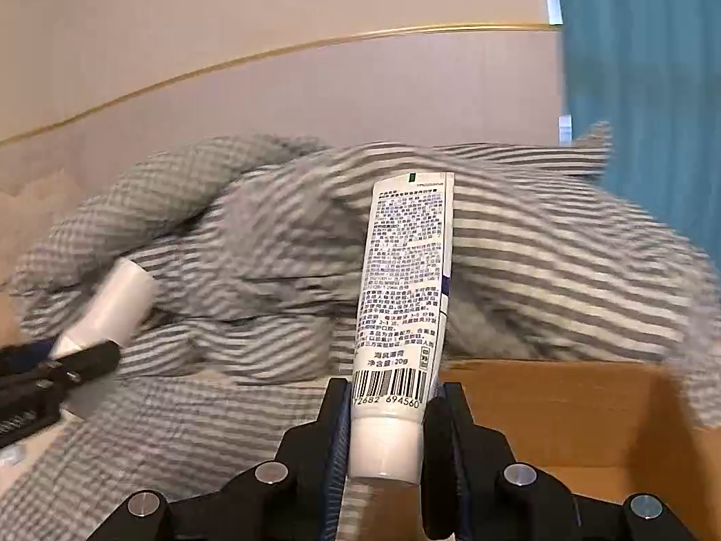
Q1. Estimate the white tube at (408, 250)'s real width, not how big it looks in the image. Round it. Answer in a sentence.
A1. A grasp on the white tube at (408, 250) requires a jaw opening of about 3 cm.

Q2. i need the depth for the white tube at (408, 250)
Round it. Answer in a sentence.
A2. The white tube at (408, 250) has a depth from the camera of 15 cm.

